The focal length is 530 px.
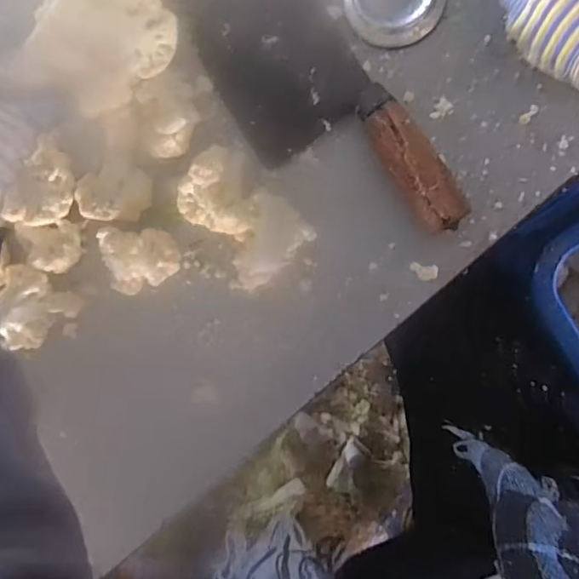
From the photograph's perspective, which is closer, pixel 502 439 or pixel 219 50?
pixel 219 50

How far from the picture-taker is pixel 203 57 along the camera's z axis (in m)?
0.352

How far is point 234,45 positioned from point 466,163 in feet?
0.552

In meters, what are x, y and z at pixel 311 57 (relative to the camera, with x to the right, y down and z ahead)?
(0.014, -0.148, 0.341)

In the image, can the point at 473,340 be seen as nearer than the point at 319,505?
Yes

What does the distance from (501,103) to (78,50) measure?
260mm

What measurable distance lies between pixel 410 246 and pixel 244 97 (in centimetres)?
14.6

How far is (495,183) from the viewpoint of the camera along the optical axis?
33.7 centimetres

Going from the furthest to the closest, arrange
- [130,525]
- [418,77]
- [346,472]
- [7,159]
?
1. [346,472]
2. [130,525]
3. [418,77]
4. [7,159]

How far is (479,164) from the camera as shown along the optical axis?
0.338 m

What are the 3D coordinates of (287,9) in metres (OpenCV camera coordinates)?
(-0.001, -0.180, 0.344)

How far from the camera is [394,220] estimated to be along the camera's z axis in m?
0.345

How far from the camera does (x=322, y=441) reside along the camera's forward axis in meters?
0.627

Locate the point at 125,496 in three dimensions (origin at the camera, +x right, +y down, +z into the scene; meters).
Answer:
(-0.121, 0.153, 0.393)

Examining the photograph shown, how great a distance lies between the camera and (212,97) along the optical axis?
1.173ft

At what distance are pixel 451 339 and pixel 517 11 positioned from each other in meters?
0.244

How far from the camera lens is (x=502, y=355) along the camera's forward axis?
0.431 meters

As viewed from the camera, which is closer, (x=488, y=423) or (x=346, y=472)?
(x=488, y=423)

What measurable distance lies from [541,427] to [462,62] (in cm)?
27.8

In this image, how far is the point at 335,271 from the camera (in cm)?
35.3

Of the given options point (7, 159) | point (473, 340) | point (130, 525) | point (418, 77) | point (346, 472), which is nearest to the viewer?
point (7, 159)

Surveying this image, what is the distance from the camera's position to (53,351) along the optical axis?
1.275 ft

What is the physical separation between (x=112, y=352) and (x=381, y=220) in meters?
0.212
